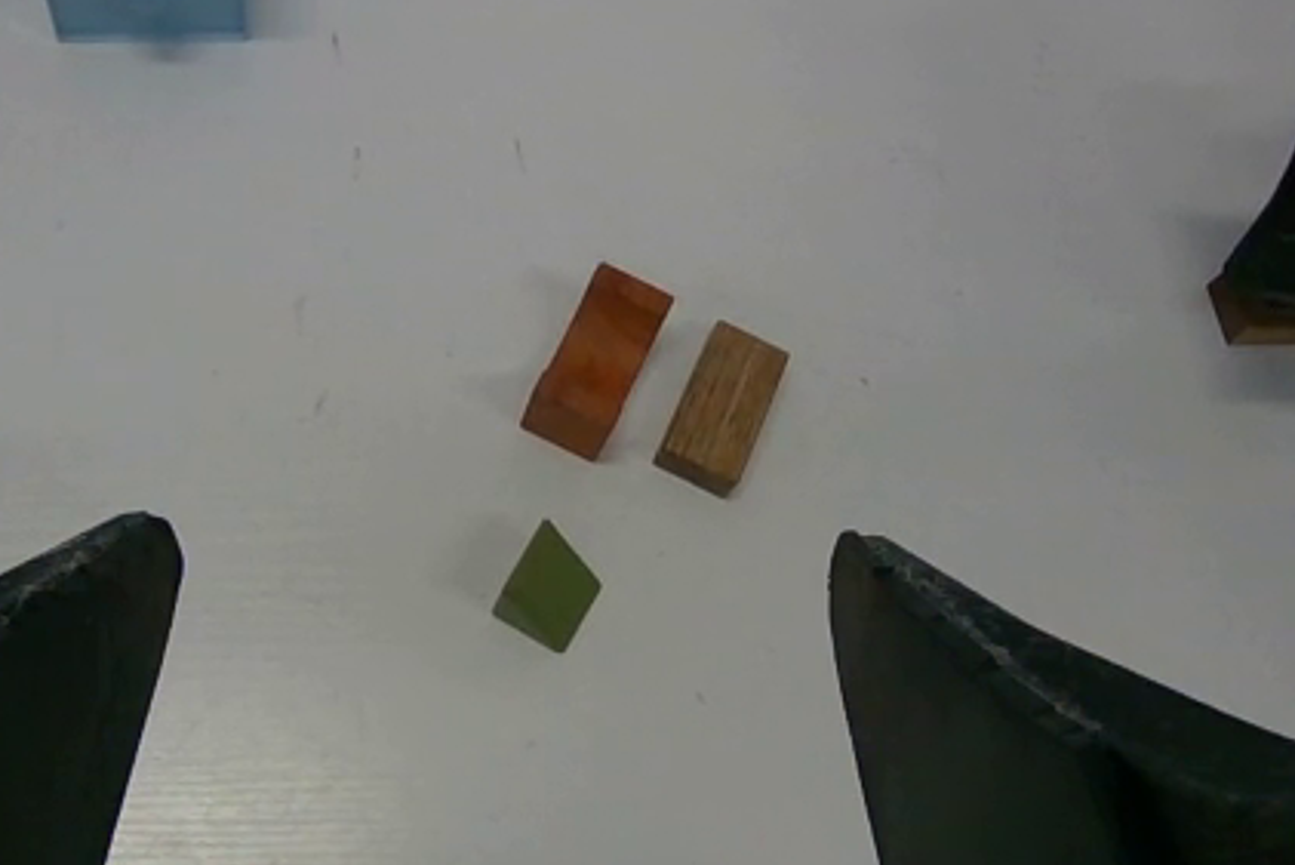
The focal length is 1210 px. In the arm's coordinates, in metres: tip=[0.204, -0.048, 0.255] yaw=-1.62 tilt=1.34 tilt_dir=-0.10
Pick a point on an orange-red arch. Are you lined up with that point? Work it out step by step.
Orange-red arch: at (598, 358)
Going straight down, the gripper lands at: (369, 823)
Offset right in the picture ≈ 0.069 m
Offset up in the picture ≈ 0.159 m
Picture right, in the arm's axes = (cos(yaw), sin(yaw)) = (cos(-1.62), sin(-1.62)) = (-0.049, -0.999)
Picture up, in the arm's axes = (-sin(yaw), cos(yaw)) = (0.999, -0.049)
Move = offset right × picture right + offset up × picture up = 0.069 × (-0.049, -0.999) + 0.159 × (0.999, -0.049) = (0.155, -0.077) m
New position = tip + move = (0.204, -0.048) + (0.155, -0.077) = (0.359, -0.125) m
Length of the move = √(0.155² + (-0.077)²) = 0.173 m
Lined up (within 0.02 m)? 0.173 ≥ 0.02, so no
